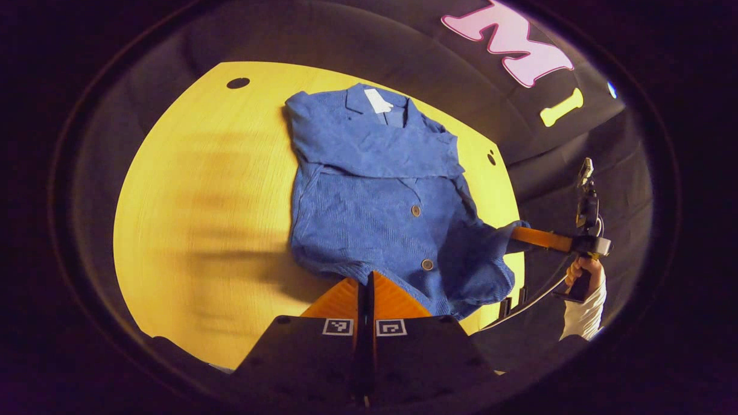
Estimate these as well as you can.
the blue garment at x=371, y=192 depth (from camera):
31.2 cm
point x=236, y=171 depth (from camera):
23.5 cm
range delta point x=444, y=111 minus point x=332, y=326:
48.0 cm
